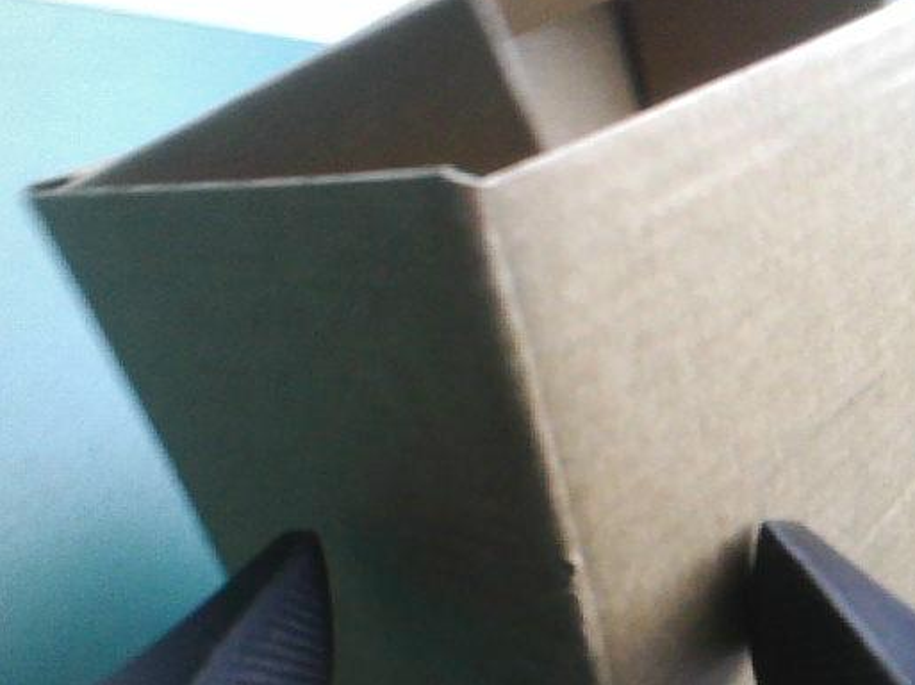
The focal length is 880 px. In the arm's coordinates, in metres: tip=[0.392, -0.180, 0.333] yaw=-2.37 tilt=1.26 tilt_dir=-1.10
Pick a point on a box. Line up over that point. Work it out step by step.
Box: at (717, 295)
Where the gripper would land: (545, 590)
Gap right in the picture ≈ -0.009 m, after correcting for the viewing angle (in raw pixels, the point is right of the landing spot)
Gap up in the picture ≈ 0.018 m
Picture right, in the arm's axes = (cos(yaw), sin(yaw)) = (cos(-2.37), sin(-2.37)) = (-0.717, -0.697)
Picture up, in the arm's axes = (-sin(yaw), cos(yaw)) = (0.697, -0.717)
Move = gap right · picture right + gap up · picture up = -0.009 · (-0.717, -0.697) + 0.018 · (0.697, -0.717) = (0.019, -0.007) m
New position = tip + move = (0.392, -0.180) + (0.019, -0.007) = (0.411, -0.187) m
Length of the move = √(0.019² + (-0.007)²) = 0.02025 m
Lined up to begin with (within 0.02 m)? 0.02025 ≥ 0.02, so no
